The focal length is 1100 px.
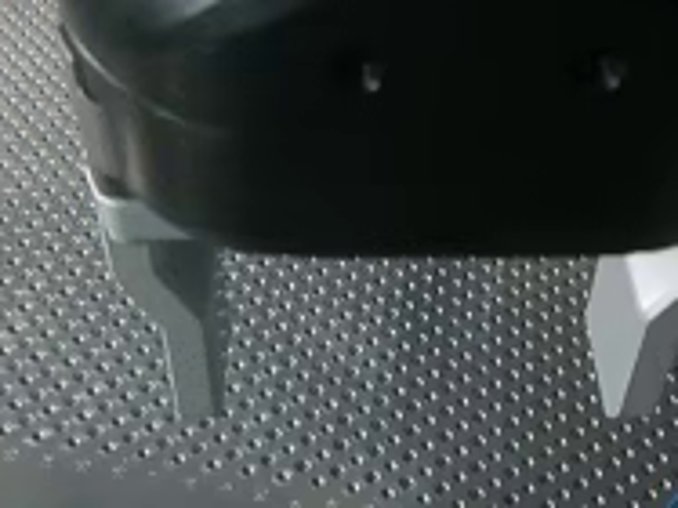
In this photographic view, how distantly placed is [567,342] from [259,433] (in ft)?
0.729

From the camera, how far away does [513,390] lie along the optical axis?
687mm

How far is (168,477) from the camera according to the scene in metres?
0.604

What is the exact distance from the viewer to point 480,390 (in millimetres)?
684

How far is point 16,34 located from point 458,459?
548 mm

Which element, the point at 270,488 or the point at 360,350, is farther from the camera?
the point at 360,350

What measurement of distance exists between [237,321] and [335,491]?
14.7 cm

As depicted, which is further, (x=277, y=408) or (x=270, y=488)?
(x=277, y=408)

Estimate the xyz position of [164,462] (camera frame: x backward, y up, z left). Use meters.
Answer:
(-0.611, -0.117, 0.098)

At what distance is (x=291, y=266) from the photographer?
75.5 centimetres

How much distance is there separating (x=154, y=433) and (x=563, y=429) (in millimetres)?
247

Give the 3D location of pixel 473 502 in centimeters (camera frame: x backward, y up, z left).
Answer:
(-61.5, -14.1, -7.6)

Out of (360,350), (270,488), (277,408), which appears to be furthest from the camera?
(360,350)

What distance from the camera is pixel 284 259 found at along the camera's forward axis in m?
0.758

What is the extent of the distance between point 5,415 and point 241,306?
168 millimetres

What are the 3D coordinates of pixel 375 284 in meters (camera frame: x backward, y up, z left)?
(-0.750, -0.021, -0.025)

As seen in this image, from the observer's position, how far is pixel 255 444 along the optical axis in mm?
630

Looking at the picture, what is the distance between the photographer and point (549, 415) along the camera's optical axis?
0.674 m

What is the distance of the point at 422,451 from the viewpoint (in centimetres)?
63.9

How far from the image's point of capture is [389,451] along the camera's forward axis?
0.637m

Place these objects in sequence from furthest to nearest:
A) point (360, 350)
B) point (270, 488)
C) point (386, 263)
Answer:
point (386, 263) → point (360, 350) → point (270, 488)

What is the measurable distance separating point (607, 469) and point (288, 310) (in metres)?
0.225
